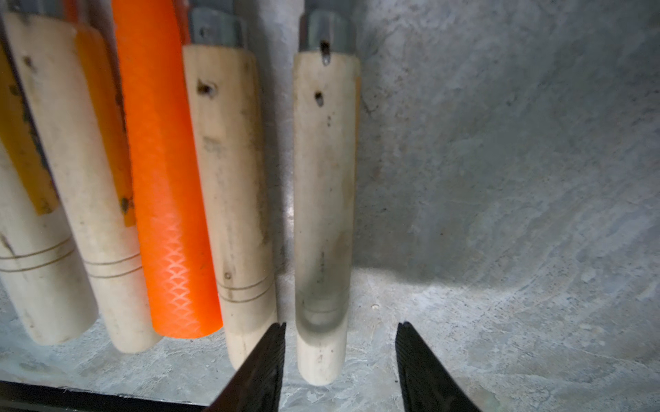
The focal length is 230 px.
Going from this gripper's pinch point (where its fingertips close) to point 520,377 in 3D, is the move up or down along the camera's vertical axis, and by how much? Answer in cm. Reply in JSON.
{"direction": "down", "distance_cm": 4.2}

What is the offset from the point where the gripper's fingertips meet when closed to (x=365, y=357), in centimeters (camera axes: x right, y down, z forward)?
(1.6, 3.3, 3.9)

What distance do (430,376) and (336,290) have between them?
38 mm

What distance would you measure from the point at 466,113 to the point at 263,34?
75 millimetres

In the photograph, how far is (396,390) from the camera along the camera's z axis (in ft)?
0.470

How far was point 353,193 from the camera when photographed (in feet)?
0.264

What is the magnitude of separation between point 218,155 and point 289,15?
4.8 centimetres

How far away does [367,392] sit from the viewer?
146 mm

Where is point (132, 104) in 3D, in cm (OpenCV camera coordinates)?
(-6.7, -3.0, 7.6)

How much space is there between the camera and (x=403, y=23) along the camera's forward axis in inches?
2.93

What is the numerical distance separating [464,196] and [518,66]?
0.144 ft

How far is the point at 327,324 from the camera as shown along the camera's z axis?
0.301 feet

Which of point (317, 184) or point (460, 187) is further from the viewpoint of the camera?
point (460, 187)

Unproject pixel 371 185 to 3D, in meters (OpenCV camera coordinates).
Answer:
(0.014, -0.007, 0.095)

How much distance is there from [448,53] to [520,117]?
0.111ft

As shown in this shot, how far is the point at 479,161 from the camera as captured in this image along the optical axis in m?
0.089

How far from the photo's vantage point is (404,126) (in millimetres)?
86

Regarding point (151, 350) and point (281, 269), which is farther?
point (151, 350)

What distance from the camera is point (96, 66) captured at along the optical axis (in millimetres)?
75

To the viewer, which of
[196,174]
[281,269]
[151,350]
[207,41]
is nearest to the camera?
[207,41]

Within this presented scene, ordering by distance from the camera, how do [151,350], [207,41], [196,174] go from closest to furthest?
[207,41], [196,174], [151,350]

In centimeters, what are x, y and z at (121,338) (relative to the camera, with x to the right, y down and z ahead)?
(-9.7, 5.7, 10.4)

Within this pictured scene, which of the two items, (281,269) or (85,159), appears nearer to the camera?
(85,159)

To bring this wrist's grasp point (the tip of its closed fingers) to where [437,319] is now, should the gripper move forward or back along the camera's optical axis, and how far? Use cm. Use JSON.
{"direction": "forward", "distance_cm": 2.4}

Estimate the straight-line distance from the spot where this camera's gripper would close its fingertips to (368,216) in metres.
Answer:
0.048

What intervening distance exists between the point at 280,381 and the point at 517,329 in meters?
0.118

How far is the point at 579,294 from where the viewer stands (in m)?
0.108
